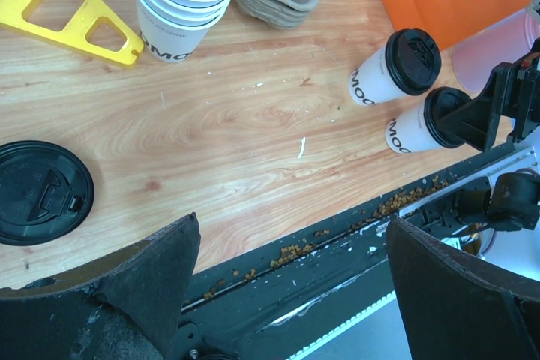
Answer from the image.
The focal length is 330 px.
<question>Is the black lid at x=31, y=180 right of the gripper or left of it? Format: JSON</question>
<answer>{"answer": "left"}</answer>
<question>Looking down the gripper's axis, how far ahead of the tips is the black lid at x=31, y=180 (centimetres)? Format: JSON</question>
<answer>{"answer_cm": 10.2}</answer>
